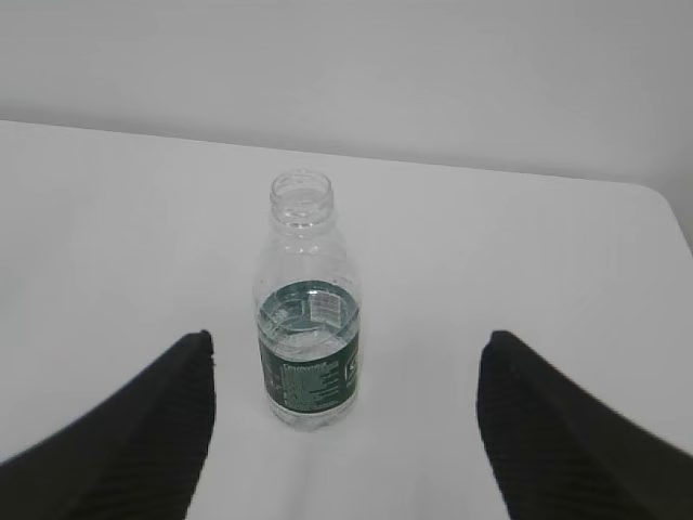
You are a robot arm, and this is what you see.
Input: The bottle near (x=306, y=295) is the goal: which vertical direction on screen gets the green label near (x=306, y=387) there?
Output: Up
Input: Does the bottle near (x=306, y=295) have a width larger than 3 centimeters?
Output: Yes
